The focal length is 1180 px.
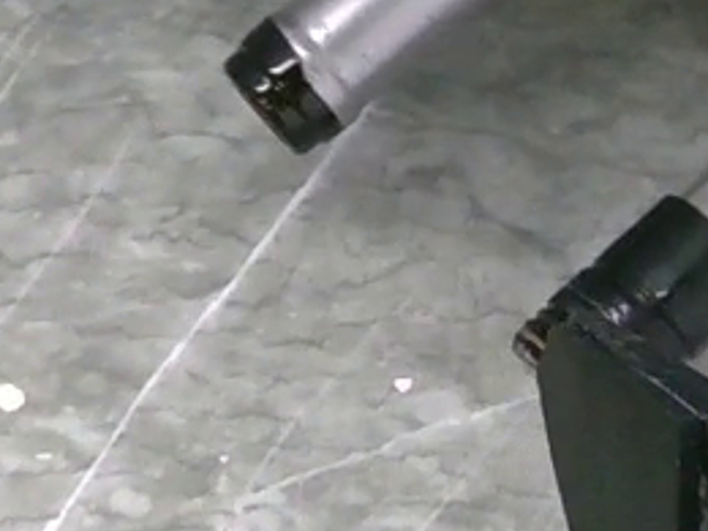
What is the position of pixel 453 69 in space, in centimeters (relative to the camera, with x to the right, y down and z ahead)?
(2.4, -4.9, 29.6)

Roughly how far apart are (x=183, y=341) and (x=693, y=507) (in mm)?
203

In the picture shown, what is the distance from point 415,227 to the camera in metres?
0.297

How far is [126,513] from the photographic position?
0.962 feet

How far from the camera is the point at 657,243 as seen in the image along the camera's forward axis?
24.7 centimetres

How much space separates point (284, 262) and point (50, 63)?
0.077 metres

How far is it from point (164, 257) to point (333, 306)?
0.143 feet

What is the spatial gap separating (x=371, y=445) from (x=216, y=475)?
0.039 m

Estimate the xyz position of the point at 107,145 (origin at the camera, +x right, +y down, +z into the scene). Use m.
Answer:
(-0.062, -0.030, 0.289)

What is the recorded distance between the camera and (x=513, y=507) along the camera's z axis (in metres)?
0.301

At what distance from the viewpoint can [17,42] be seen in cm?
28.7

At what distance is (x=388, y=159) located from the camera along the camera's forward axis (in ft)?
0.970

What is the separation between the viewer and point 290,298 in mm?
295

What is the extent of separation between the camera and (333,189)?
0.967 feet

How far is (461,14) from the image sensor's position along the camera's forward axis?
0.818 feet

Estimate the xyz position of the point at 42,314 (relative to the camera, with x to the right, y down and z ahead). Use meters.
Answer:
(-0.078, 0.012, 0.290)
